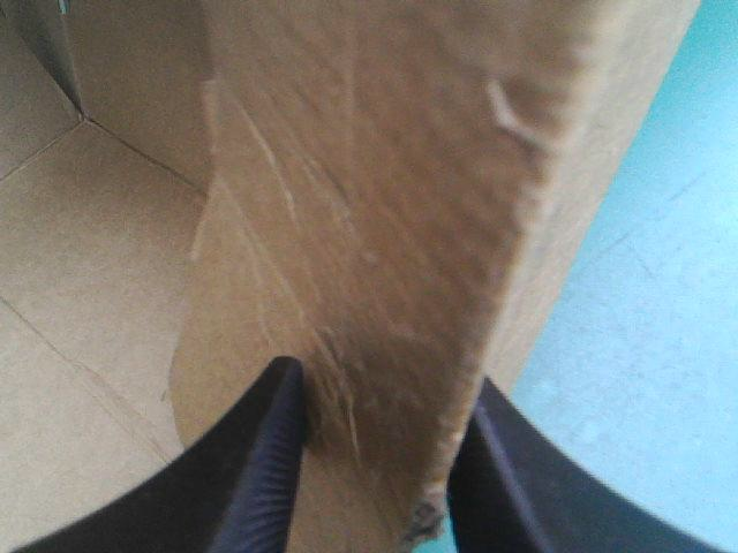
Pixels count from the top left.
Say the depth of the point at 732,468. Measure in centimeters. The point at 732,468 sits about 20.2 cm away.
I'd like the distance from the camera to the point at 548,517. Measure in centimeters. Roughly 6.7 cm.
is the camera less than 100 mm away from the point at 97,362 No.
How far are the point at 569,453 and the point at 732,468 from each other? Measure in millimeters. approx 56 mm
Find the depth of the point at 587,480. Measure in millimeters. Roughly 77 mm.
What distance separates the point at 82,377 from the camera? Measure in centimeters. About 24.1 cm.
